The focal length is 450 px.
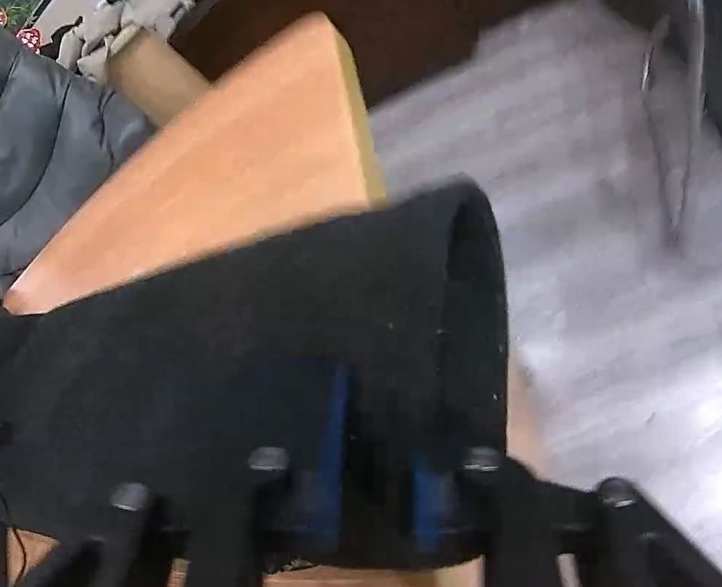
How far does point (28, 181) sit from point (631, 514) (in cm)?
135.6

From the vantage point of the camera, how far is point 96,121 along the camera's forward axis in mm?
1015

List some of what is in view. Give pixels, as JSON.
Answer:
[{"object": "black garment", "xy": [240, 312]}, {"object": "grey floor", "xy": [717, 341]}]

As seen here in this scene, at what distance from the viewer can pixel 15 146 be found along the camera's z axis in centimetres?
91.0

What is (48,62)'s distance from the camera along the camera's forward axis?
91.6cm

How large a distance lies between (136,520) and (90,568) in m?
0.013

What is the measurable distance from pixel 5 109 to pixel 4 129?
56 millimetres

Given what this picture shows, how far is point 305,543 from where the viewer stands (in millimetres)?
68

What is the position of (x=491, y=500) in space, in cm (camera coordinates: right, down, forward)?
(2.2, 3.6, 7.0)

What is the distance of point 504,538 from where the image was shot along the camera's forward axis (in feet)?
0.196

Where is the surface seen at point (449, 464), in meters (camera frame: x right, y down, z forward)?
(0.016, 0.033, 0.080)

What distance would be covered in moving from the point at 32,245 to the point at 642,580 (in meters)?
1.400

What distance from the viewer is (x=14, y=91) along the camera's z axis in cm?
85.7

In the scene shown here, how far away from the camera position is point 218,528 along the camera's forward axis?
2.46 inches

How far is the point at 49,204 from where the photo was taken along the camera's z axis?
3.329 ft
